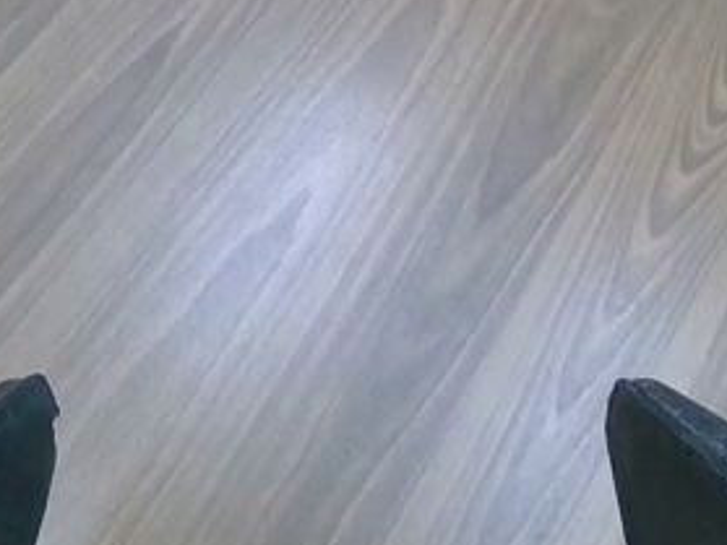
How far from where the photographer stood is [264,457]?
0.37 metres

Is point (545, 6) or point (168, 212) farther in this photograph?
point (545, 6)

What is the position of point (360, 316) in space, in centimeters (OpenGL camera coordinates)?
(-0.1, -1.7, -39.1)

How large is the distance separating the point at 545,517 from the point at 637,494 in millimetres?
257

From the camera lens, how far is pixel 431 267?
0.40 m

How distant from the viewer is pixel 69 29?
0.40 metres

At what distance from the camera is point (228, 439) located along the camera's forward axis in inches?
14.39

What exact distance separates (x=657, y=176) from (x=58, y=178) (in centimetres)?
24.9

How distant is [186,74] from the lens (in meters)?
0.40

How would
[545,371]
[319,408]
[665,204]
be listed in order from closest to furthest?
[319,408], [545,371], [665,204]

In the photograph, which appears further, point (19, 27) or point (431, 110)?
point (431, 110)

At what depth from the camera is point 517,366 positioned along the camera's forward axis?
0.40 m

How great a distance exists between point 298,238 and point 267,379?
2.23 inches

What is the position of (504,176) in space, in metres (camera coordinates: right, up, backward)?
(0.058, 0.040, -0.424)

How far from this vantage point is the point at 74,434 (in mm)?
354

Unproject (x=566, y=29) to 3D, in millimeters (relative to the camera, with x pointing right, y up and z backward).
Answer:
(90, 107, -453)

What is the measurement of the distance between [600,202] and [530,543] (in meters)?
0.15

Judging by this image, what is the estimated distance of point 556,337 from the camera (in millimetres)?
407

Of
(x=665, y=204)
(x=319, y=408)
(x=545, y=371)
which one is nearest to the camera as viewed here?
(x=319, y=408)

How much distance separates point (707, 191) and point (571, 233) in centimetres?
7.0

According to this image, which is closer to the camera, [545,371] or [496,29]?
[545,371]

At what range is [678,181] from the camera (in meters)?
0.44

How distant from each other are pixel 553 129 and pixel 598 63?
42mm
